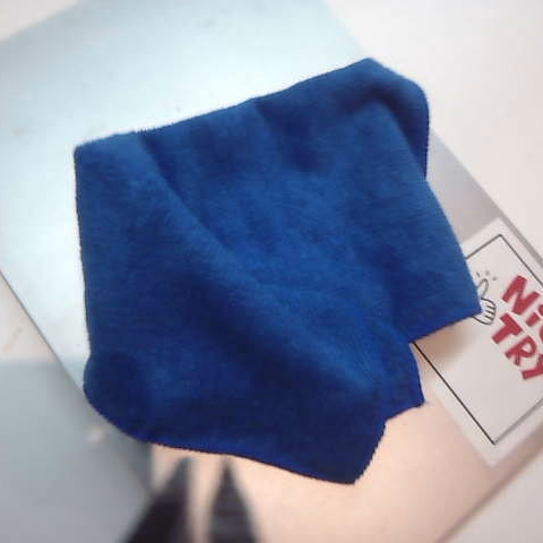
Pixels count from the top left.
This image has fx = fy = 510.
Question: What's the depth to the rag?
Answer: 19 cm

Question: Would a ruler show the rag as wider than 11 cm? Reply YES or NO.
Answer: YES

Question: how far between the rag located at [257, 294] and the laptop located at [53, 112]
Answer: 16 cm

